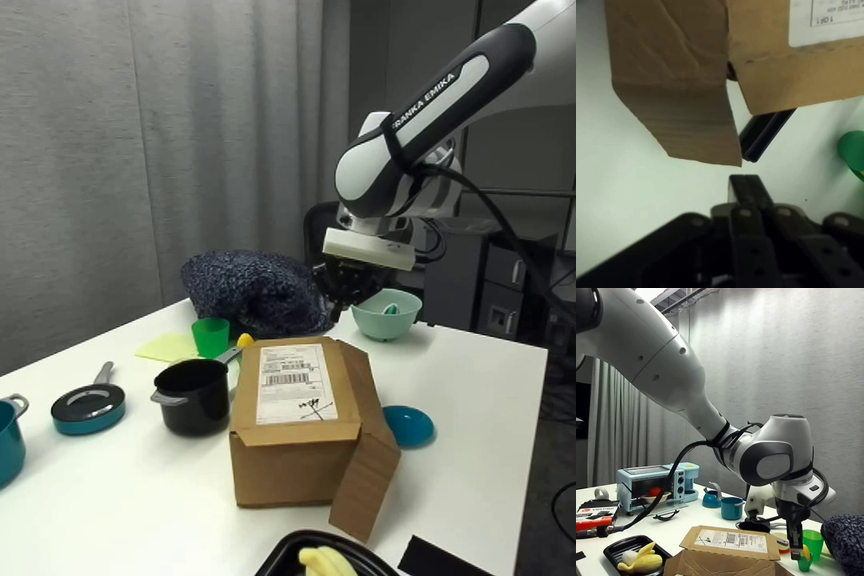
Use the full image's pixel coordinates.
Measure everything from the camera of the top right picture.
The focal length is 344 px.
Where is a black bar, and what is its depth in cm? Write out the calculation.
Pixel: (766, 135)
Edges: (750, 119), (774, 137)
Span in pixels = √((774 − 750)² + (137 − 119)²) = 30 px
Actual span ≈ 2.6 cm
Depth = focal length × actual span / span in pixels = 344 × 2.6 / 30 = 29.8 cm
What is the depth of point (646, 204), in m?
0.32
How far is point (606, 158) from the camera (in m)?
0.29
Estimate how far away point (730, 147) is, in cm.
22.5
